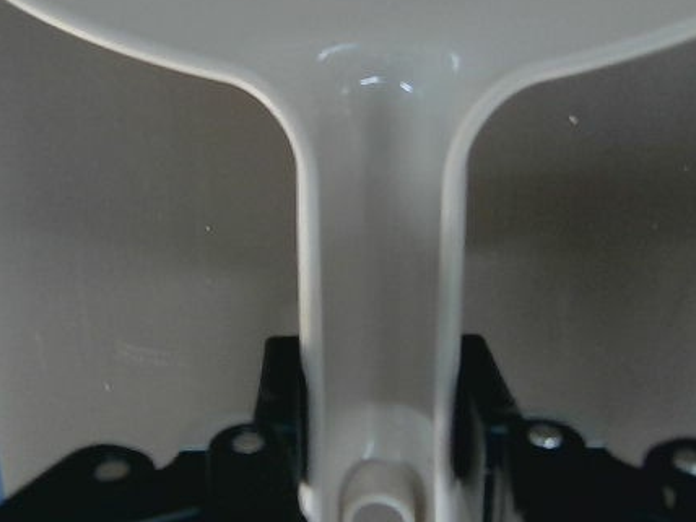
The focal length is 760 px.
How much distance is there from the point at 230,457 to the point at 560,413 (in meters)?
0.142

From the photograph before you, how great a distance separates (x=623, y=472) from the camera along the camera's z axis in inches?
4.21

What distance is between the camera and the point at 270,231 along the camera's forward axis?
212mm

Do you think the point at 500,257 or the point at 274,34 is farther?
the point at 500,257

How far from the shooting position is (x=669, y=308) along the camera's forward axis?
8.52 inches

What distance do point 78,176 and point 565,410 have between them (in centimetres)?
15.4

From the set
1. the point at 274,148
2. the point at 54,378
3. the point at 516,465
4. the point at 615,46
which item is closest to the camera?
the point at 516,465

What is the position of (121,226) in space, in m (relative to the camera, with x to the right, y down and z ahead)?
(-0.064, -0.010, 0.212)

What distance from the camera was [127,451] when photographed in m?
0.111

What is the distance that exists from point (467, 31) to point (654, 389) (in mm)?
124

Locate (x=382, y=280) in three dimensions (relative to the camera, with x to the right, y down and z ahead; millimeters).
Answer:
(7, 4, 158)

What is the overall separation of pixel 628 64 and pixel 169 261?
0.442ft

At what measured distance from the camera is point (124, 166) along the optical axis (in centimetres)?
20.7

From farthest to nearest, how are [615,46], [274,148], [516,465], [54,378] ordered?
[54,378]
[274,148]
[615,46]
[516,465]

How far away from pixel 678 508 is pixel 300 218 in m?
0.083

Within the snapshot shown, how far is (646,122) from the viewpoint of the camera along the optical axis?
201 millimetres

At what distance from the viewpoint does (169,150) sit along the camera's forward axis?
0.674ft

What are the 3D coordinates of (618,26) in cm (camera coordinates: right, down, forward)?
(5.1, -4.4, 14.3)

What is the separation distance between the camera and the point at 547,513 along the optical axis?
0.091 meters

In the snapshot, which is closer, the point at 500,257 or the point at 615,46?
the point at 615,46

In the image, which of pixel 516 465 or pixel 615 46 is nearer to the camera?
pixel 516 465

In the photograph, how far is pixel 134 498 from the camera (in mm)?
104

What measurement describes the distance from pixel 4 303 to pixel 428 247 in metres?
0.134
